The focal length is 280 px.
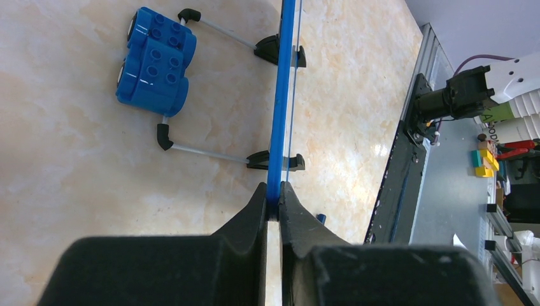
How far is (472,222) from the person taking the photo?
0.76 meters

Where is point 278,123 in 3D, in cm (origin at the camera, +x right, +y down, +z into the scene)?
(0.2, -1.4, 12.7)

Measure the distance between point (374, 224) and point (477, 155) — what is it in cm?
60.5

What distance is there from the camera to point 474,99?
0.51 meters

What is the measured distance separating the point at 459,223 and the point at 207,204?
0.70m

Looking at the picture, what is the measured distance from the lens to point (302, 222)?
0.302ft

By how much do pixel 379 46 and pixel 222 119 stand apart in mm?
428

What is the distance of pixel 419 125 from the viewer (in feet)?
2.01

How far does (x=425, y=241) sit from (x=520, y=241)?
615 mm

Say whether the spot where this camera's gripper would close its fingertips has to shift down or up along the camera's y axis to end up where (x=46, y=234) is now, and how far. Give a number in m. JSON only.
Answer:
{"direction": "down", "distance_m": 0.042}

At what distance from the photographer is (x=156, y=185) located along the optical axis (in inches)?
10.16

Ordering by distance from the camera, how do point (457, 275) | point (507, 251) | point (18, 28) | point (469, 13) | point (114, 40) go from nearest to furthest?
1. point (457, 275)
2. point (18, 28)
3. point (114, 40)
4. point (469, 13)
5. point (507, 251)

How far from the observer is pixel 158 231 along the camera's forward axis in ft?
0.83

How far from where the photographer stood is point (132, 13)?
0.27 meters

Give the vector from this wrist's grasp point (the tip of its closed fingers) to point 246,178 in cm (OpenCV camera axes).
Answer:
(-3.2, 1.1, 17.2)

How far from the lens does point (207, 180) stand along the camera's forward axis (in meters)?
0.29

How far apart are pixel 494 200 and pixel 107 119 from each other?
1.12 meters

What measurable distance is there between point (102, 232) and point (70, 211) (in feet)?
0.10

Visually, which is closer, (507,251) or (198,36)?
(198,36)

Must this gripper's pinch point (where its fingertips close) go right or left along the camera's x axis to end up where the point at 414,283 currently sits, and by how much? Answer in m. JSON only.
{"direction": "right", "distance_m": 0.016}

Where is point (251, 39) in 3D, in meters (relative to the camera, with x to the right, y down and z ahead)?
(-0.030, -0.148, 0.357)

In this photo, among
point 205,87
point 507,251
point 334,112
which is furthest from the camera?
point 507,251

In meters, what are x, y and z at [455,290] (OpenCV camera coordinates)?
(0.021, 0.016, 0.031)

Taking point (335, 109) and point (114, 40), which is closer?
point (114, 40)

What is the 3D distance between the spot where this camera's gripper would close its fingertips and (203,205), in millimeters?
158

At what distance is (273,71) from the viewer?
0.37m

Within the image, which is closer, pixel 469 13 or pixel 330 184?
pixel 330 184
